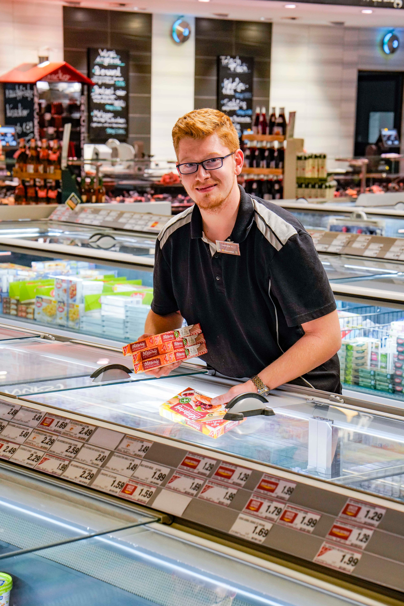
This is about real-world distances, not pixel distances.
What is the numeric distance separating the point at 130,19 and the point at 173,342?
10.5 m

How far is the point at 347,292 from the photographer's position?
2898 millimetres

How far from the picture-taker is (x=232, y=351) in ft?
5.97

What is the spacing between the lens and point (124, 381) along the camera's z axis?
5.17 ft

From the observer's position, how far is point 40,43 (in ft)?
35.1

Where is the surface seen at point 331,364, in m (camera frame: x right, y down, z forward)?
(0.33, 0.15, 1.86)

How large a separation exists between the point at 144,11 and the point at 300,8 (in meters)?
2.47

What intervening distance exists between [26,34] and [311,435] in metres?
10.5

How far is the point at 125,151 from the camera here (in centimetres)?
758

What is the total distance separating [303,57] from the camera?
12.6m

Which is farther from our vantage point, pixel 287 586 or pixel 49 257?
pixel 49 257

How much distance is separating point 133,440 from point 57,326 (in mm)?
2533

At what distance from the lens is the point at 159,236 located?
1943mm

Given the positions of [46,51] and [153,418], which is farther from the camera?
[46,51]

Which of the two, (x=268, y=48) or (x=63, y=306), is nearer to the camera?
(x=63, y=306)

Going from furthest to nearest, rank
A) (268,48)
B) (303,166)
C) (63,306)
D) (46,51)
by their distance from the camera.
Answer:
(268,48) → (46,51) → (303,166) → (63,306)

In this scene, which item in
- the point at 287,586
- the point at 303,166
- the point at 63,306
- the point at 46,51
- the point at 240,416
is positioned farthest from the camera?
the point at 46,51

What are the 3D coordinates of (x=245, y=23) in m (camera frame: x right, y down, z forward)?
(0.71, -4.55, 12.05)

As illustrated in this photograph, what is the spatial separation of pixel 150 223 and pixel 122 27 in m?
7.42

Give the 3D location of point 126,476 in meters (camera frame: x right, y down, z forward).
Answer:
(-0.13, 0.30, 1.28)

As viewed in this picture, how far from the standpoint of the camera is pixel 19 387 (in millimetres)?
1479

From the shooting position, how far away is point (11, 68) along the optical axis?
1063cm

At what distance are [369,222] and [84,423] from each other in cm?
437
